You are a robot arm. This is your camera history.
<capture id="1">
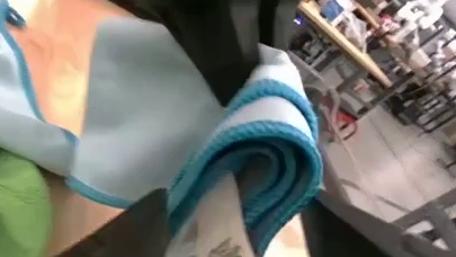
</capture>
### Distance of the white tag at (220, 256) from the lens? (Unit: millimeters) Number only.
99

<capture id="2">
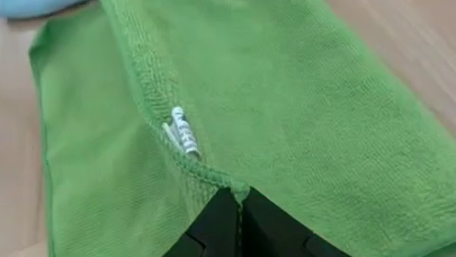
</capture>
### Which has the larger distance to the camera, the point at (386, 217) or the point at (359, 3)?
point at (359, 3)

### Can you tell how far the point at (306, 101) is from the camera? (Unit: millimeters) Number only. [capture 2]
201

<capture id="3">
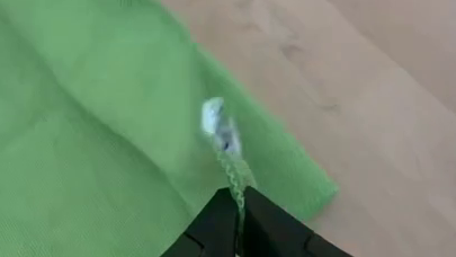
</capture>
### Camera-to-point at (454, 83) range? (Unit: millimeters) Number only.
210

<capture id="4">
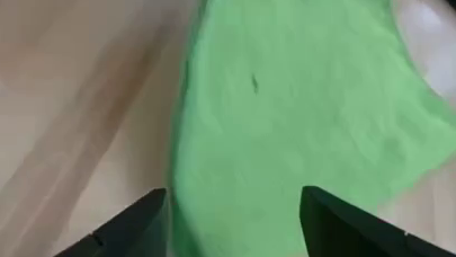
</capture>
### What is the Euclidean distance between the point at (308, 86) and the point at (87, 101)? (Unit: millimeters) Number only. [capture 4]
143

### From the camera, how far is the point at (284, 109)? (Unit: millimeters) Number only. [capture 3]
212

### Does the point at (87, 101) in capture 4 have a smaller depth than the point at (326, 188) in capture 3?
Yes.

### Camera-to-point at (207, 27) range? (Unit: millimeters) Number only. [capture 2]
244

